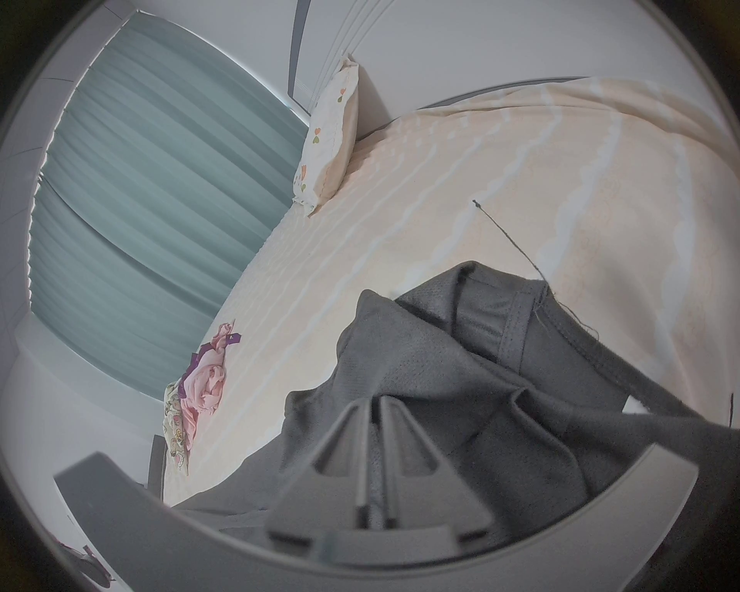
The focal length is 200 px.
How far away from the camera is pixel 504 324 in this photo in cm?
8.8

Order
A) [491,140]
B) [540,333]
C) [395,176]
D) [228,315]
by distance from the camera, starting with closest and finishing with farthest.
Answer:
[540,333] < [491,140] < [395,176] < [228,315]

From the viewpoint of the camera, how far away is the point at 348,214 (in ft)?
1.080

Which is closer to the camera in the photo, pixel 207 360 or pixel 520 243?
pixel 520 243

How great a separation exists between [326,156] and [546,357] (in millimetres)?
558

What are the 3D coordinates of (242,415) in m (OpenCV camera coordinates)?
(-0.188, 0.178, 0.239)

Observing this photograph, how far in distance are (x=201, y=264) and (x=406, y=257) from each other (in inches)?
66.78

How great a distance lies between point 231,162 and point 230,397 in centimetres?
144.5

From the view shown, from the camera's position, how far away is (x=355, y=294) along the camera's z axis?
0.651ft

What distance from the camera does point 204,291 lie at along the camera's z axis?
52.45 inches

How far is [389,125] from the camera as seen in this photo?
1.569 feet

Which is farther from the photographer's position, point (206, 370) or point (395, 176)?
point (206, 370)

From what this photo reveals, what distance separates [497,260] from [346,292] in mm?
146

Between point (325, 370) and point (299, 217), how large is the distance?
59.7cm

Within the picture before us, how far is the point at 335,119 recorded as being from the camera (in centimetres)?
39.3

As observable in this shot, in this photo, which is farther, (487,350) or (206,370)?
(206,370)

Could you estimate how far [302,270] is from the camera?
0.334m

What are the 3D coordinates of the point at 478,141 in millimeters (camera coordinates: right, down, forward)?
(142, -200, 198)

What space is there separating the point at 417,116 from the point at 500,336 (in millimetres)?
520

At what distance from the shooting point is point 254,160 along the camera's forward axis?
1072mm

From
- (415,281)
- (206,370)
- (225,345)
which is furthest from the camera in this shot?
(225,345)

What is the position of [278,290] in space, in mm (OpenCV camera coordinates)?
(-179, -12, 376)

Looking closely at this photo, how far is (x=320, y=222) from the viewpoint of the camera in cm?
41.4
